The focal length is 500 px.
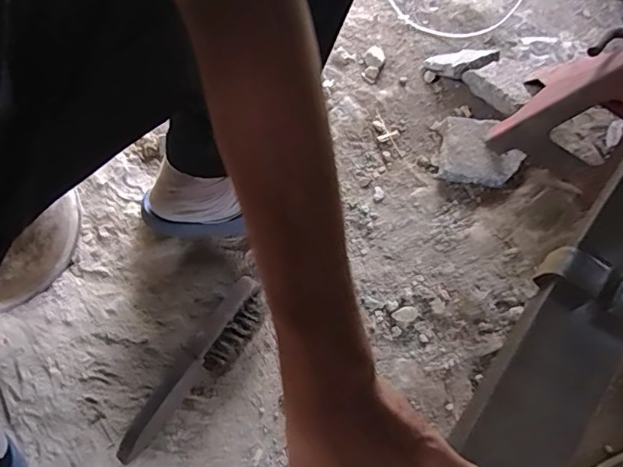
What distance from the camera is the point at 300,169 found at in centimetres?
26.6

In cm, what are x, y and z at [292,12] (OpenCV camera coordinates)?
(-1.1, -11.4, 25.7)

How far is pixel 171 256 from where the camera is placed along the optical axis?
0.621 m

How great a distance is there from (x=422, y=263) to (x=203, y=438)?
0.352 m

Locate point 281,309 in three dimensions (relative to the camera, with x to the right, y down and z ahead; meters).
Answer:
(-0.018, 0.043, 0.279)

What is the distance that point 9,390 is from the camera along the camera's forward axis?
52.7 cm

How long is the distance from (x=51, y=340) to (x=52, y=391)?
0.059 metres

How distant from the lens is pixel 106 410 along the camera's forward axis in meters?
0.532

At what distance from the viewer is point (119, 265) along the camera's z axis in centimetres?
60.9

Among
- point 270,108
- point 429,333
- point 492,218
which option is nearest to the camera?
point 270,108

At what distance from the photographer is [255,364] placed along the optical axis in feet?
1.900

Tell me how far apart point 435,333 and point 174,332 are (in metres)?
0.318

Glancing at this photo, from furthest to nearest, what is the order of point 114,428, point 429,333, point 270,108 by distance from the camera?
point 429,333
point 114,428
point 270,108

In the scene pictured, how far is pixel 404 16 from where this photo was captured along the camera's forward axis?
89.7 cm

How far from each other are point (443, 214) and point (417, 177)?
0.071 m

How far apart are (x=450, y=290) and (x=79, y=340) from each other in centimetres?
46.0

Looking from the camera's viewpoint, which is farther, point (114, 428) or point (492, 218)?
point (492, 218)

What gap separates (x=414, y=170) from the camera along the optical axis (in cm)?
75.8

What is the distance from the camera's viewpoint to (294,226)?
26.9cm

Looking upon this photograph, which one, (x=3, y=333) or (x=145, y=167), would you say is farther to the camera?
(x=145, y=167)

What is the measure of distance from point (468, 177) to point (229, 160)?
20.34 inches

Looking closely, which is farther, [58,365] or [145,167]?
[145,167]

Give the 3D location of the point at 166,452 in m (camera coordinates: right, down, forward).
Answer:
(-0.156, 0.235, 0.517)
